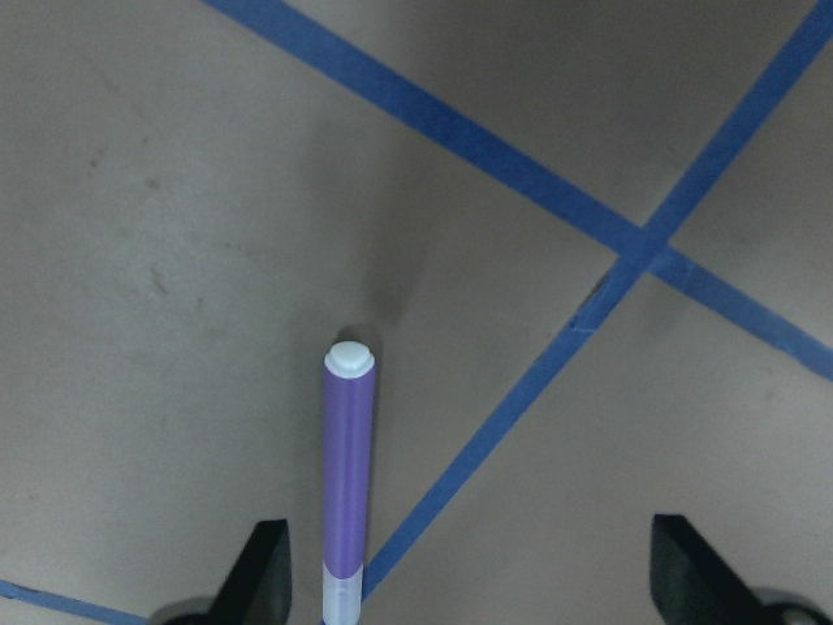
Q: How far forward is the pen at (x=346, y=482), measured from the fingertips along where the gripper points?
A: 46 millimetres
Q: Is the pen at (x=346, y=482) on the gripper's right or left side?
A: Left
